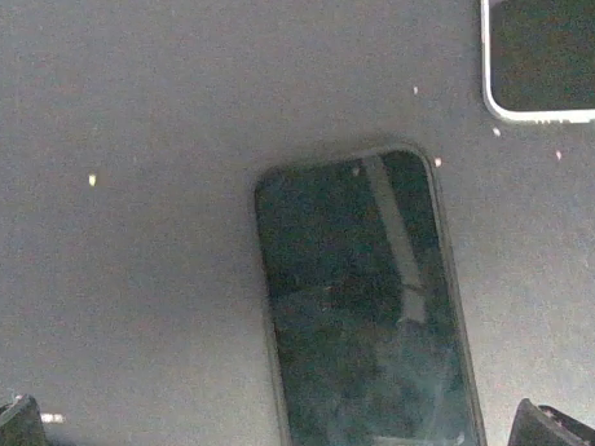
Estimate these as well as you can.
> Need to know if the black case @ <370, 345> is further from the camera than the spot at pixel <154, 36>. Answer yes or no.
no
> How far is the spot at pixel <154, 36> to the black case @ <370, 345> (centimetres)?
16.7
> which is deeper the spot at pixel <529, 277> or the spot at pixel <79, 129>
spot at pixel <79, 129>
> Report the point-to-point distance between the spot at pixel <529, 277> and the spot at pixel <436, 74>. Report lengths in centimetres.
9.1
